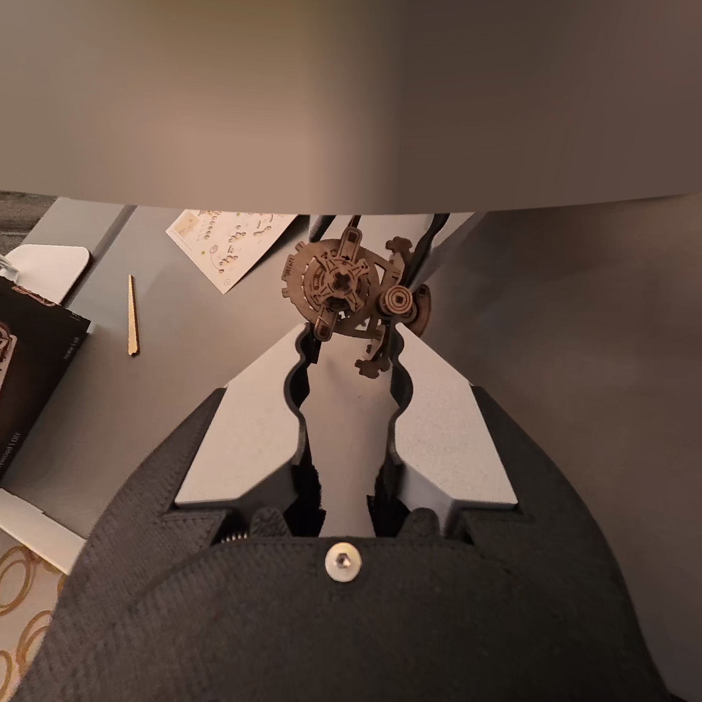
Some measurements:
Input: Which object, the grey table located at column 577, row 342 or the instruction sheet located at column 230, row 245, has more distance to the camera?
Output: instruction sheet
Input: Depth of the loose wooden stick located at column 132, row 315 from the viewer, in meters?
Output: 0.295
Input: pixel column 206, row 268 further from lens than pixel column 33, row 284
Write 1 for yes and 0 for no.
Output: 0
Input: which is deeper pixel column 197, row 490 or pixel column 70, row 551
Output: pixel column 70, row 551
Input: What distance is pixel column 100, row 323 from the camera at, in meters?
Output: 0.308
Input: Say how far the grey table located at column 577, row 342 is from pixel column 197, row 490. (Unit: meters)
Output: 0.216
